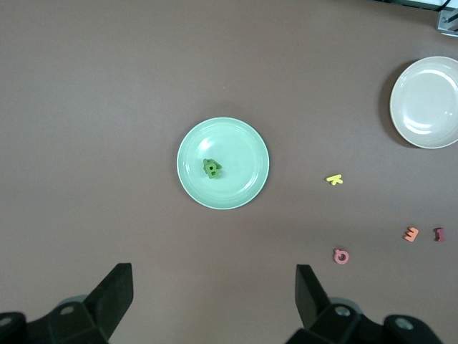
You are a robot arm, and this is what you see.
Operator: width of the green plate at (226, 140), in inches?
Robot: Maybe 7.8 in.
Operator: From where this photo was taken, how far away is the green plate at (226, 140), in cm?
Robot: That's 61.8 cm.
